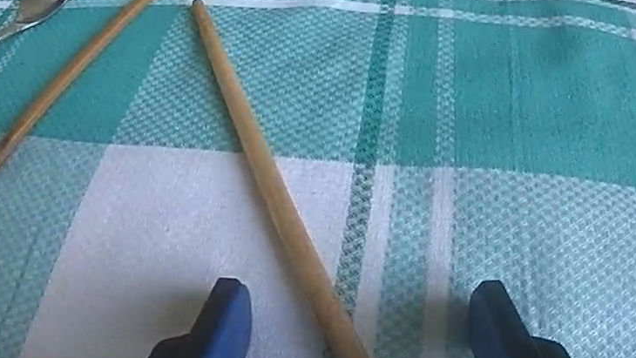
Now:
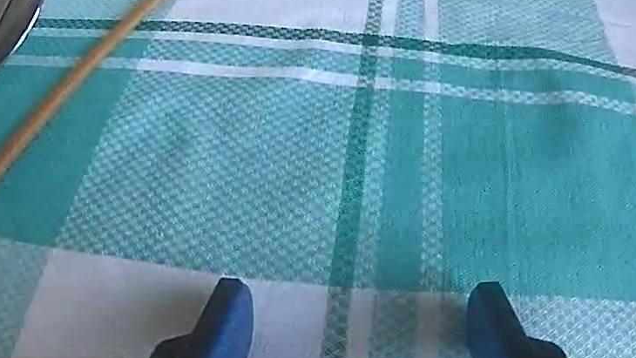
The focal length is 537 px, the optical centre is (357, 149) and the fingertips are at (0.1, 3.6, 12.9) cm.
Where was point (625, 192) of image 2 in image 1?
[621, 97]
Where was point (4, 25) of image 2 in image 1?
out of view
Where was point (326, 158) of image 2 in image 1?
[352, 65]
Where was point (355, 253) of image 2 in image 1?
[378, 137]
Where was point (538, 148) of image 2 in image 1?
[541, 59]
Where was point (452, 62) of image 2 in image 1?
out of view
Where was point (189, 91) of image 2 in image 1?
[232, 20]
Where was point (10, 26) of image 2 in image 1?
out of view
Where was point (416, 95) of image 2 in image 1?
[431, 19]
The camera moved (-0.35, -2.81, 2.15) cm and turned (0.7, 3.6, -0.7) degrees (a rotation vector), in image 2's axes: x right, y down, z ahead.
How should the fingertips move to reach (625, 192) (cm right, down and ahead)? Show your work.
In image 1: (621, 97)
Lens distortion: too large to triangulate
Depth by eye ≈ 15.3 cm
Right of the camera ≈ 8.4 cm
Down from the camera ≈ 1.3 cm
Offset = (right, down, depth) - fingertips = (8.4, 1.3, 15.3) - (0.1, 3.6, 12.9) = (8.3, -2.3, 2.4) cm
Between the fingers? no
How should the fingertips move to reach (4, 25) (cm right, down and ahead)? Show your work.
In image 1: out of view, so can't triangulate
Depth by eye ≈ 16.7 cm
Right of the camera ≈ -13.3 cm
Down from the camera ≈ -4.7 cm
Offset = (right, down, depth) - fingertips = (-13.3, -4.7, 16.7) - (0.1, 3.6, 12.9) = (-13.4, -8.3, 3.8) cm
Between the fingers? no
